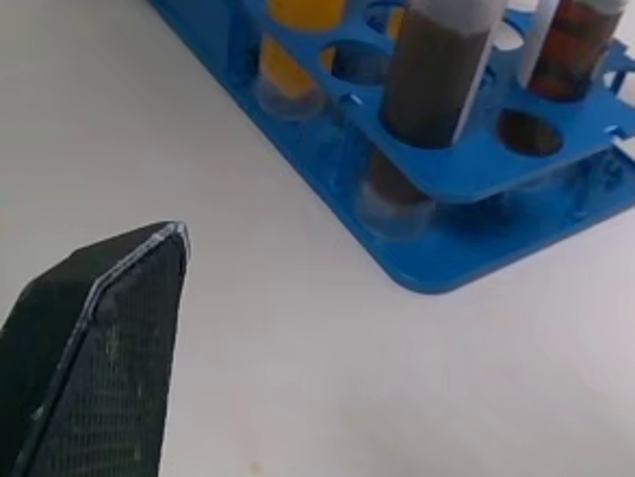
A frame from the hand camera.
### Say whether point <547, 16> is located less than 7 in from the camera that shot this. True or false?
false

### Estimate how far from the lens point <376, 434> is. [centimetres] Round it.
roughly 24 cm

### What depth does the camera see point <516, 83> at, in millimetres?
roughly 302 mm

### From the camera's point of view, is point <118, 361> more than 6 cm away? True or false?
true

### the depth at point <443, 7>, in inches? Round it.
roughly 9 in

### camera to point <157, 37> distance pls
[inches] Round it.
roughly 14 in

